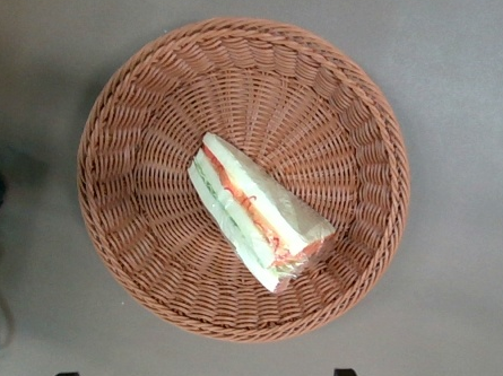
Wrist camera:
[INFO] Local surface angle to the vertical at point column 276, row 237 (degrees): 50°
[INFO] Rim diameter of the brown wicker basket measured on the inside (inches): 10.8 inches
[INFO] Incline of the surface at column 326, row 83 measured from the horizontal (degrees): 65°
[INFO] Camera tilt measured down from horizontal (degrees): 74°
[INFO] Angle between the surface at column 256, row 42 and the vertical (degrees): 27°
